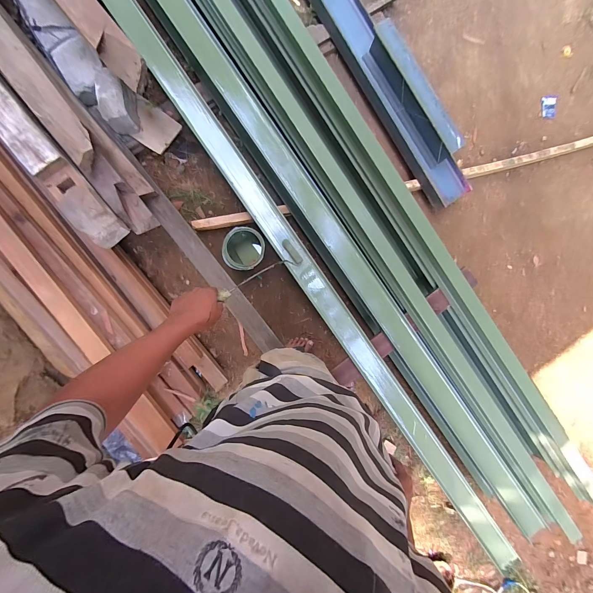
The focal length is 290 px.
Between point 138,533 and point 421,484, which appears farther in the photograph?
point 421,484

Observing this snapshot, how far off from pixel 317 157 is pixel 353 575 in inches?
44.51

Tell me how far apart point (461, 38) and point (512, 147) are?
59.9 centimetres

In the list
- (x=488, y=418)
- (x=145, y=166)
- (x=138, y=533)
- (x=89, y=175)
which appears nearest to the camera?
(x=138, y=533)

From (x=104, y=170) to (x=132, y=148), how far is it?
30.8 centimetres

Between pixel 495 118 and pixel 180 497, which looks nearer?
pixel 180 497

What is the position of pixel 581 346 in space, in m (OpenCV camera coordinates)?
(1.523, 0.266, 1.532)

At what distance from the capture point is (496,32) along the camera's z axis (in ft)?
4.741

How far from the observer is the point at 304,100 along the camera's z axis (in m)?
1.122

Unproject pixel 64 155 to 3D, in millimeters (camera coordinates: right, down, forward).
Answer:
(-750, -455, 926)

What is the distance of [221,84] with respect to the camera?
1078mm

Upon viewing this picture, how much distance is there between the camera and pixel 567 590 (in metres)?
1.590

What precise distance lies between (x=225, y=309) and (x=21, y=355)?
767 mm

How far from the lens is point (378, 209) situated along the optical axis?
1208 millimetres

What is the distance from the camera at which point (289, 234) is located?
3.477 feet

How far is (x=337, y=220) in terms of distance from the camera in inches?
43.88

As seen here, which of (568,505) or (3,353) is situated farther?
(568,505)

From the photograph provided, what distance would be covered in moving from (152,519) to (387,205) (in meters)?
1.209

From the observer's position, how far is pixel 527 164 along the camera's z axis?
1.432m

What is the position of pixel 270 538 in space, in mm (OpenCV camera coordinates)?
(-15, 134, 159)

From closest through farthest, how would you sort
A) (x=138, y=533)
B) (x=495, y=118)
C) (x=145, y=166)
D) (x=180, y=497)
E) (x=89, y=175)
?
(x=138, y=533), (x=180, y=497), (x=89, y=175), (x=145, y=166), (x=495, y=118)

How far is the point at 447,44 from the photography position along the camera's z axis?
1.424 meters

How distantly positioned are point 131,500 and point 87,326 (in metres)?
1.122
